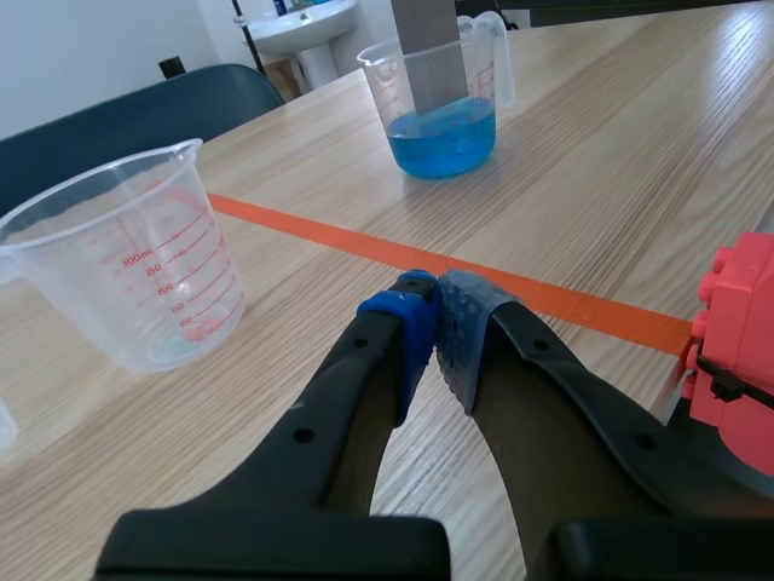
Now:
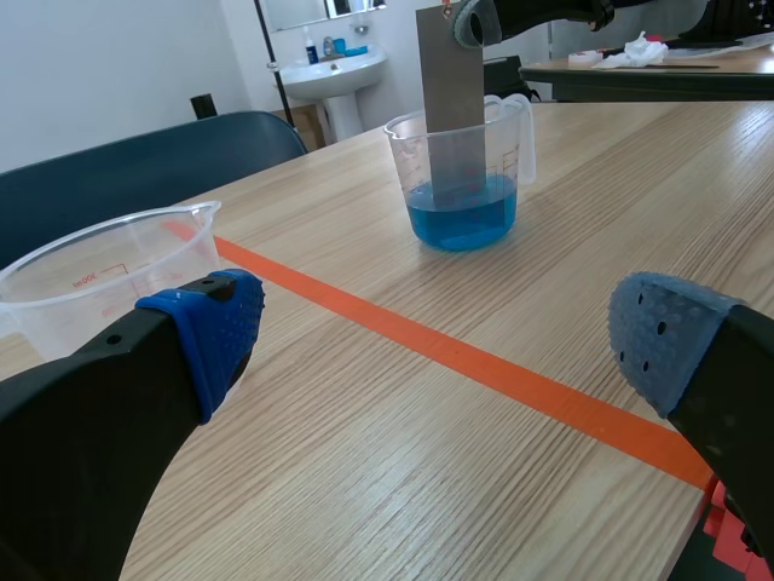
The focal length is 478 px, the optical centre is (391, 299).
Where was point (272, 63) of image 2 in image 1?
[239, 17]
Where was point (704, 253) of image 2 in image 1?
[681, 154]
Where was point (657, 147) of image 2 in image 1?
[636, 59]
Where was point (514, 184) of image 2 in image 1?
[492, 103]
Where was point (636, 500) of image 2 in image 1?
[618, 371]
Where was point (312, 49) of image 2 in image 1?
[279, 0]
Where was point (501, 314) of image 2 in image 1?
[486, 229]
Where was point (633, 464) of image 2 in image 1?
[614, 342]
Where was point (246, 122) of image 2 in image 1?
[218, 77]
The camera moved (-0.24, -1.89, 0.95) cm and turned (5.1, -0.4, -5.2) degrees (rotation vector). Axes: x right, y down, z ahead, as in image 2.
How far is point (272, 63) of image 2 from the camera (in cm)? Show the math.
Same point in image 1: (239, 17)
Lens distortion: small
Without the rotation = (239, 17) rotated by (-5.1, 0.4, 5.2) degrees = (273, 60)
Shift in y = 60 − 63 = -3 px, too small to triangulate
Depth by eye ≈ 189.8 cm
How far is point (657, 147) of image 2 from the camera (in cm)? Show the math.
Same point in image 1: (636, 59)
Lens distortion: small
Without the rotation = (636, 59) rotated by (-5.1, 0.4, 5.2) degrees = (649, 131)
Shift in y = 131 − 147 = -16 px
Pixels from centre = 131 − 299 = -168 px
Depth = (focal length × move down − pixels from centre × move ahead) ÷ shift = (478 × (-1.89) − (-168) × 0.95) ÷ (-16) = (-903.42 − (-159.6)) ÷ (-16) = -743.82 ÷ (-16) = 46.5 cm
